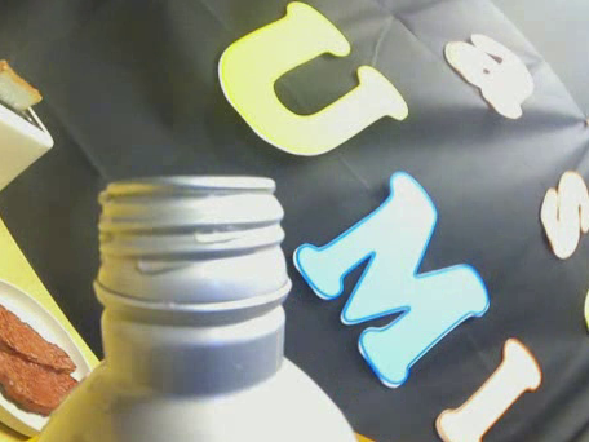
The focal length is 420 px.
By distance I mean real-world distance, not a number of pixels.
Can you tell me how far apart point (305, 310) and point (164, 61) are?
0.56 metres

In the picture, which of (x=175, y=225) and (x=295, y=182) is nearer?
(x=175, y=225)

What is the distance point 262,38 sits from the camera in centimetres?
74.7

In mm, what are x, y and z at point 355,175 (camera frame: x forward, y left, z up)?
(743, -110, 93)

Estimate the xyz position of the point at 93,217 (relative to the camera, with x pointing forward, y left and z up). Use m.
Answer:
(0.620, 0.317, 0.010)

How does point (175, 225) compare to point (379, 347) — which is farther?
point (379, 347)

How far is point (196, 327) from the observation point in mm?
63

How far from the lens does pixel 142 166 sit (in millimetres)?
654

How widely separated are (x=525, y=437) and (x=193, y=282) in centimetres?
106.4

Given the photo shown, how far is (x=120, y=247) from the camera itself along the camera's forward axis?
0.210 feet

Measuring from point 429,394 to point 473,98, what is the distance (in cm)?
70.5

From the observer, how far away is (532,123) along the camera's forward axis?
0.90m

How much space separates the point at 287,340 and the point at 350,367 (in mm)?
129

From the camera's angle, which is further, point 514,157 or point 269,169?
point 514,157

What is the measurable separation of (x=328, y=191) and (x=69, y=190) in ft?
1.43

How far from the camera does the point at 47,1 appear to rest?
0.66 metres

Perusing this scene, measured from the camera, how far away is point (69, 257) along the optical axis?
0.60 meters

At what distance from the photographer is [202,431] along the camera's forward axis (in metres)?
0.06

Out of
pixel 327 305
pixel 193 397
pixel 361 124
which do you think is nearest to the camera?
pixel 193 397

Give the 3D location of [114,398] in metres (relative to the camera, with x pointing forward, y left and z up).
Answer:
(0.063, 0.030, -0.036)

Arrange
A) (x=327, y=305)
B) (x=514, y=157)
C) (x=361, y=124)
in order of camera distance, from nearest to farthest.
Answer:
(x=327, y=305) < (x=361, y=124) < (x=514, y=157)

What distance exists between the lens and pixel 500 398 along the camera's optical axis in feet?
2.47

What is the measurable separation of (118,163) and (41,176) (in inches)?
5.29
